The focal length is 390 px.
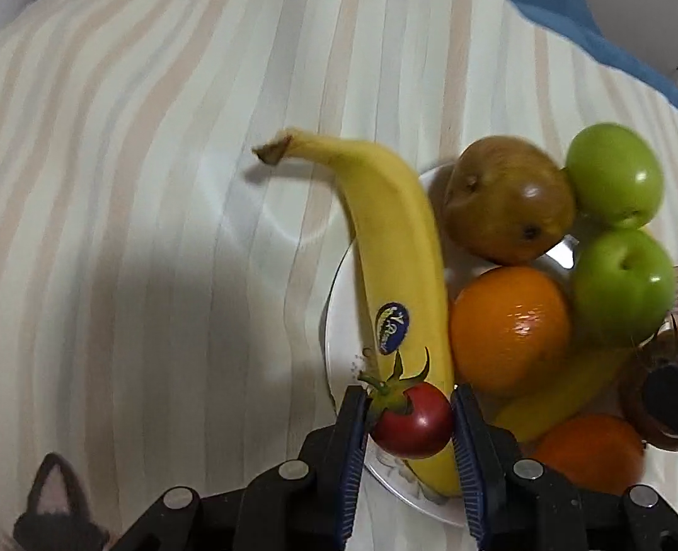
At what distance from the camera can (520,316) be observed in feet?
0.50

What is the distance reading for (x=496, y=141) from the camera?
0.519ft

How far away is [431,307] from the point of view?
0.16 m

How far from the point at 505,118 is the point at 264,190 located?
14.5 centimetres

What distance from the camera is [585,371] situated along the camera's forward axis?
0.15 m

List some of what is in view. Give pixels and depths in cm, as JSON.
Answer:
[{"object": "brownish pear", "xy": [508, 198], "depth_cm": 14.8}, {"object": "red tomato", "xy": [414, 420], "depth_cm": 10.8}, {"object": "striped blanket", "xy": [108, 219], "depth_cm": 15.6}, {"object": "white plate", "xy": [335, 333], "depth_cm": 17.3}]

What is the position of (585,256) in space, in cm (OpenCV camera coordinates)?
(11.0, -1.0, 14.8)

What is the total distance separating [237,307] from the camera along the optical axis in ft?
0.54

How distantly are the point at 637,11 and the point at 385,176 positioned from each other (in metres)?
2.08

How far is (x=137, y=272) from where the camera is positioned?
157 mm

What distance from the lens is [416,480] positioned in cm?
15.8

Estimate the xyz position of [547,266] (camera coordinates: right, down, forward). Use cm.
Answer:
(10.6, -0.6, 17.6)

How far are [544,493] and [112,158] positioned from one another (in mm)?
210

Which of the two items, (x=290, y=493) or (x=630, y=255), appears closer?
(x=290, y=493)

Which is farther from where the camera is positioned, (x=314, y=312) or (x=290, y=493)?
(x=314, y=312)

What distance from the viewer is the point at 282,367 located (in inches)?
6.52

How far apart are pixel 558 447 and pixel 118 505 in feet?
0.68
